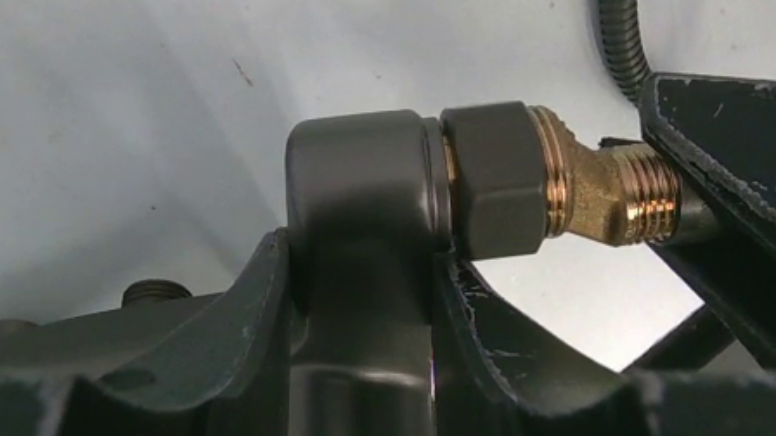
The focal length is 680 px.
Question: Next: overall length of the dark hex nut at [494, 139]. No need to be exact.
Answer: 3 cm

